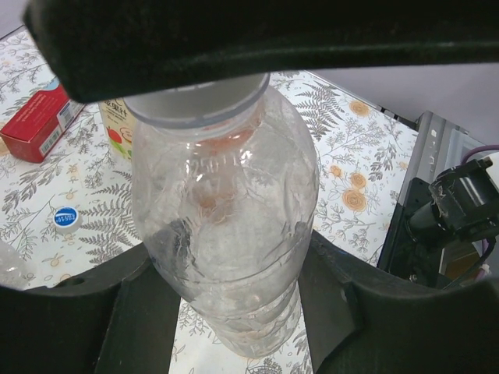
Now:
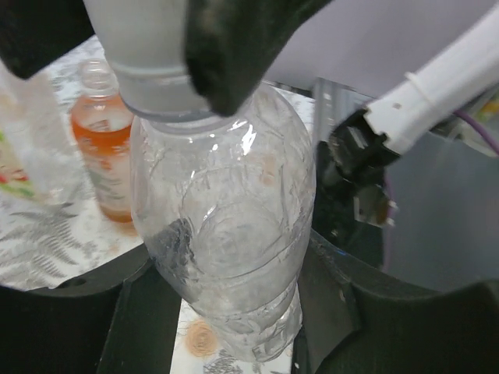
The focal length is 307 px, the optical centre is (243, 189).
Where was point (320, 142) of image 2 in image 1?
[414, 178]
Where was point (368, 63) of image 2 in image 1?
[493, 107]
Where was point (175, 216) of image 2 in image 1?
moved
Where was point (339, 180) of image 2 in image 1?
[432, 225]
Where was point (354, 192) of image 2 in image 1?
[444, 242]
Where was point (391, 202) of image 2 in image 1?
[485, 266]
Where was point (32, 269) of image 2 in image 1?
[118, 225]
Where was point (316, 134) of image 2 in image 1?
[411, 169]
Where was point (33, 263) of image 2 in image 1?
[120, 220]
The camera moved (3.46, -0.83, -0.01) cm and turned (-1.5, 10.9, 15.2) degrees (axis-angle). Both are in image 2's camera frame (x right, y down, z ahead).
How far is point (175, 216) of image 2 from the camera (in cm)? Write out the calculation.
Same point in image 1: it moved, so can't triangulate
Depth by eye ≈ 7.7 cm
